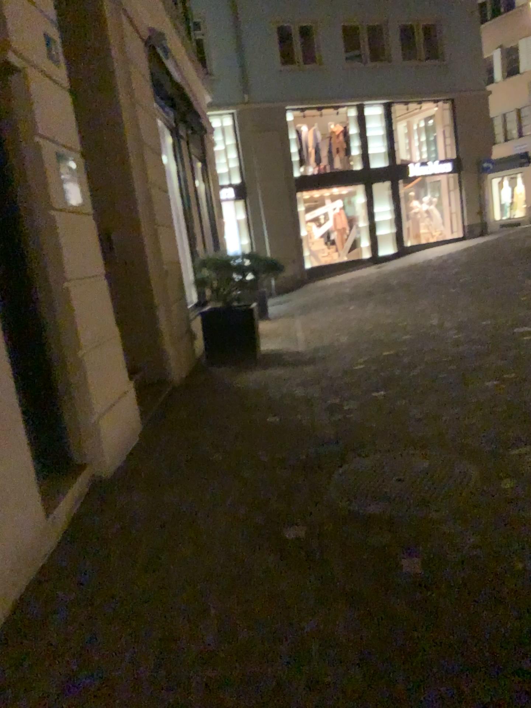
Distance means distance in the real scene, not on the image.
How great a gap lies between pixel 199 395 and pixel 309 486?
7.10 feet

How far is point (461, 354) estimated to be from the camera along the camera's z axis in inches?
187

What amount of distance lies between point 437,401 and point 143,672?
2.60m

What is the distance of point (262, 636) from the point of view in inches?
74.1

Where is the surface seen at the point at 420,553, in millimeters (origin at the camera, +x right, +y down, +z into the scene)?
(581, 770, 2207)

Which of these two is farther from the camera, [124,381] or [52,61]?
[124,381]

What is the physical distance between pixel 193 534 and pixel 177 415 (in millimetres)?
1916

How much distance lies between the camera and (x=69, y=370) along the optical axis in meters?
3.23

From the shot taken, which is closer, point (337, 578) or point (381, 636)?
point (381, 636)

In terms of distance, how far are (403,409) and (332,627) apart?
2078 millimetres

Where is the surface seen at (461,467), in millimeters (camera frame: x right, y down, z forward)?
(941, 577, 2822)

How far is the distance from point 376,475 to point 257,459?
0.72 metres

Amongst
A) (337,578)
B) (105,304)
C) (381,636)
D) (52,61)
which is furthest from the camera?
(105,304)

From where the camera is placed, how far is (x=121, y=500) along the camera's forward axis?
9.63 ft

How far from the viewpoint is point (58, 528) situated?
266 centimetres

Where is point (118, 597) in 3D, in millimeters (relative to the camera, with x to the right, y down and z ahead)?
(-526, 909, 2145)

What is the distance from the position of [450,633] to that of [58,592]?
1394mm

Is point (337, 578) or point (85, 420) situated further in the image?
point (85, 420)

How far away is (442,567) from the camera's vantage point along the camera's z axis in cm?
210

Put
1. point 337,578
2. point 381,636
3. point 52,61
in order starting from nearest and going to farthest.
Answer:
point 381,636
point 337,578
point 52,61

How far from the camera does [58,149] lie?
321 centimetres

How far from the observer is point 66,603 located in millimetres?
2139

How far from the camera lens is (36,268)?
10.1ft
